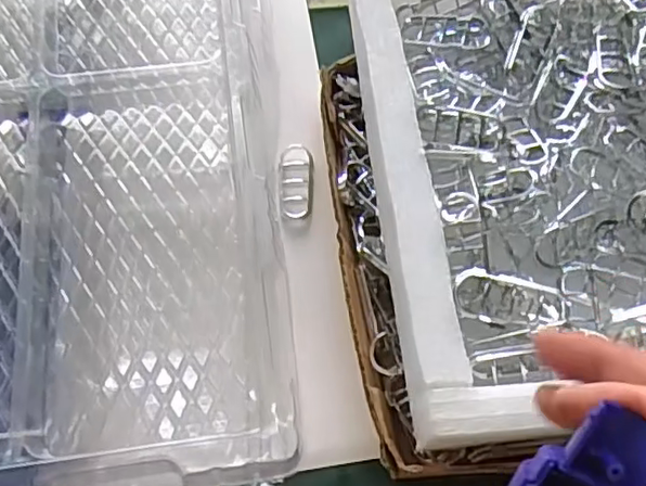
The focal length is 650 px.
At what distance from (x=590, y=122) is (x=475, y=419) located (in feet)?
0.57

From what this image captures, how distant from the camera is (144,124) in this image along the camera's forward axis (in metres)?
0.36

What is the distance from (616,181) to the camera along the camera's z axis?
1.094 feet

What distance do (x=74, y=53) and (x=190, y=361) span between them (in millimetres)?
198

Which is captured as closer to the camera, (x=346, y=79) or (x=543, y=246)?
(x=543, y=246)

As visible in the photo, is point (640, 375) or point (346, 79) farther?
point (346, 79)

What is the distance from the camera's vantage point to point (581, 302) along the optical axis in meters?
0.31

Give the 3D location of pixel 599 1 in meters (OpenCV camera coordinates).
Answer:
(0.156, -0.136, 0.369)

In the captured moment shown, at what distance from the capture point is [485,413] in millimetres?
267

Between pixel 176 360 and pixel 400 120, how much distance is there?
16.1 cm

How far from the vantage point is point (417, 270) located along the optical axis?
0.30 meters

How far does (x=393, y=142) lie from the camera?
12.88 inches

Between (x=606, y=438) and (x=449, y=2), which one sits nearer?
(x=606, y=438)

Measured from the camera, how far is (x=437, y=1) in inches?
14.65

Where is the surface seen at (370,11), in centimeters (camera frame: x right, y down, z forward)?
(2.6, -12.8, 36.2)

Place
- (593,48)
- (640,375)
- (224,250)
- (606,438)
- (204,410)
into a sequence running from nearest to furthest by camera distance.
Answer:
1. (606,438)
2. (640,375)
3. (204,410)
4. (224,250)
5. (593,48)

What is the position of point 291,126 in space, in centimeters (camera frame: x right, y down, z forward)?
(-2.1, -7.6, 42.6)

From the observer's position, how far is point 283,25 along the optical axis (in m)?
0.46

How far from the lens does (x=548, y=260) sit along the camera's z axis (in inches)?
12.52

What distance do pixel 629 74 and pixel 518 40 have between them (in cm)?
6.3

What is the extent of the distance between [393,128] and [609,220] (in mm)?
117

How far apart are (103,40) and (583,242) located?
11.39 inches

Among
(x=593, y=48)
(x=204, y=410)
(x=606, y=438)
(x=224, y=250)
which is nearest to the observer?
(x=606, y=438)
